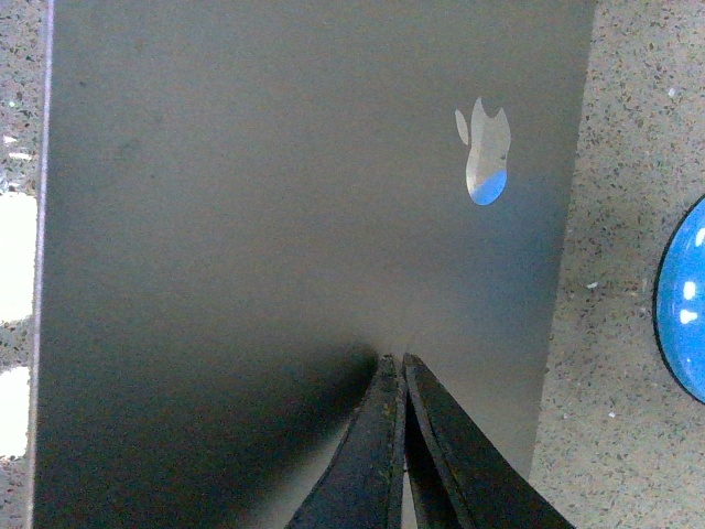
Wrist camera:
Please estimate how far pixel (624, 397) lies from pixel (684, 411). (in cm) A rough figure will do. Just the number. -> 4
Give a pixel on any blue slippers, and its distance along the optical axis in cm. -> Not in this picture.
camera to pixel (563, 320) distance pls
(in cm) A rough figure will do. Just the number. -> 23
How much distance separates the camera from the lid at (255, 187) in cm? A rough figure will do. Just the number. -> 8
